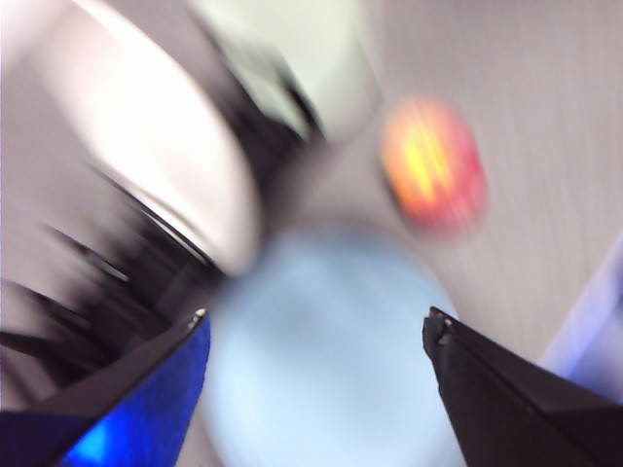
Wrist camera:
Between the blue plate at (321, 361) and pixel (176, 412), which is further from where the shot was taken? blue plate at (321, 361)
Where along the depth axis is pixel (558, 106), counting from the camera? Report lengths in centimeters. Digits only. 36.9
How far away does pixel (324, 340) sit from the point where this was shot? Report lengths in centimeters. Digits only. 35.6
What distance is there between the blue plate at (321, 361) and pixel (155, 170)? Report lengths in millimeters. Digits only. 224
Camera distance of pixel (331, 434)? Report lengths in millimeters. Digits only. 329
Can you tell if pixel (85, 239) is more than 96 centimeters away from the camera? No
